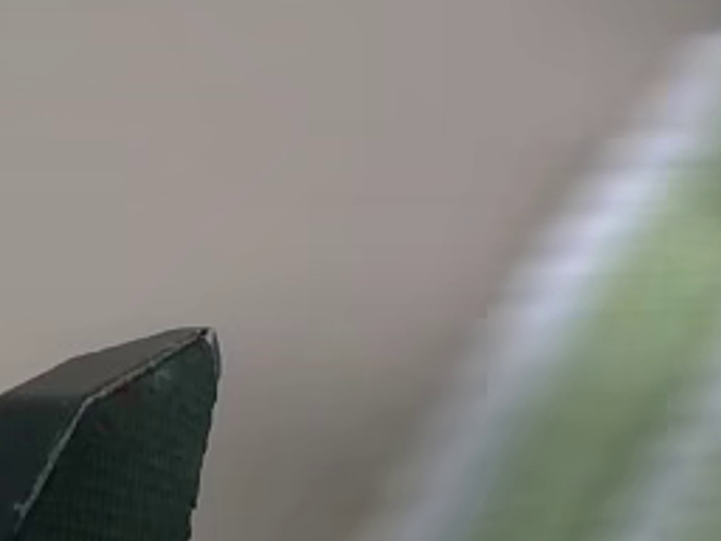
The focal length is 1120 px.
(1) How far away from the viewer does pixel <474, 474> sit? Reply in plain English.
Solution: Approximately 18.9 centimeters.
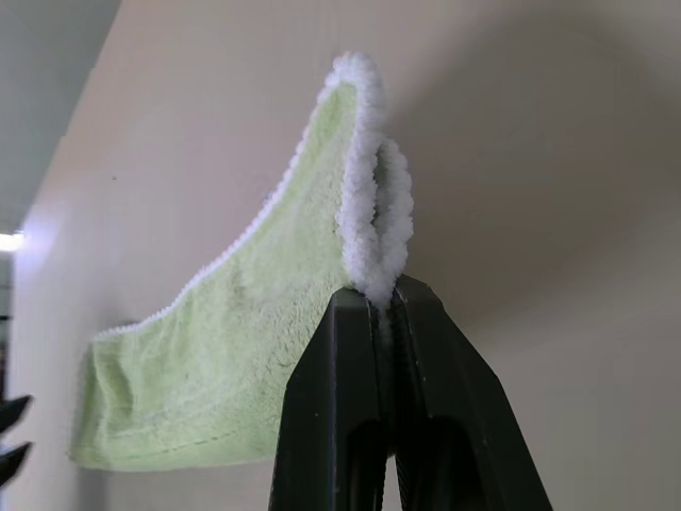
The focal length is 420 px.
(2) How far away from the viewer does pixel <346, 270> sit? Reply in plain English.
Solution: Approximately 8.5 centimeters.
